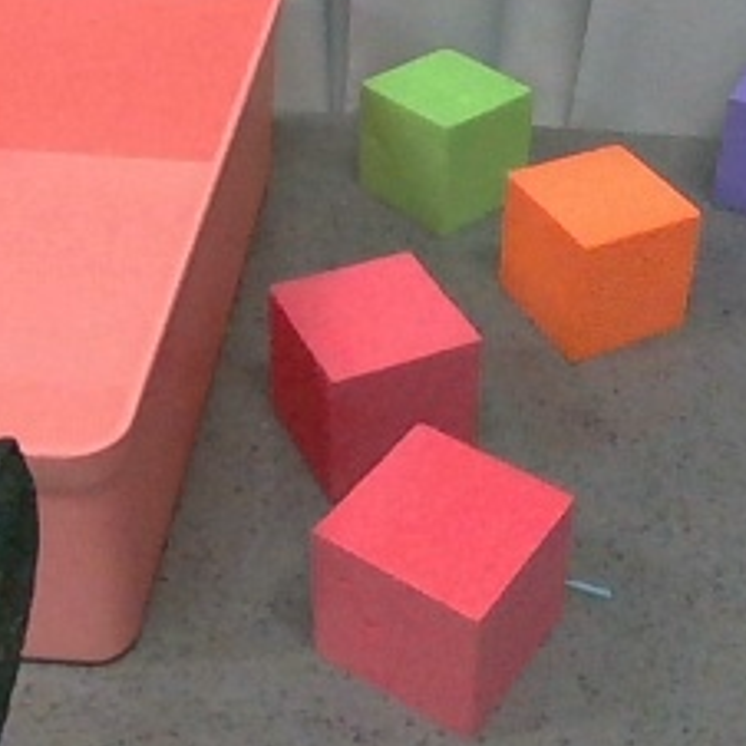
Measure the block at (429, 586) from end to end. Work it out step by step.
Actual size ~ 7.9 cm
Edges: (375, 683), (500, 462)
Size in pixels = sqrt((500 - 375)**2 + (683 - 462)**2) = 254 px
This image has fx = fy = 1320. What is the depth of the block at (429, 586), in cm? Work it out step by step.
Distance = focal length * actual size / size in pixels = 1320 * 7.9 / 254 = 41.1 cm
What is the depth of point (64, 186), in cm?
65.0
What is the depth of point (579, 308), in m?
0.547
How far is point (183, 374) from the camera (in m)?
0.453
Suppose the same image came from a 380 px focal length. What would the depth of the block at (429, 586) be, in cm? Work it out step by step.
Distance = focal length * actual size / size in pixels = 380 * 7.9 / 254 = 11.8 cm
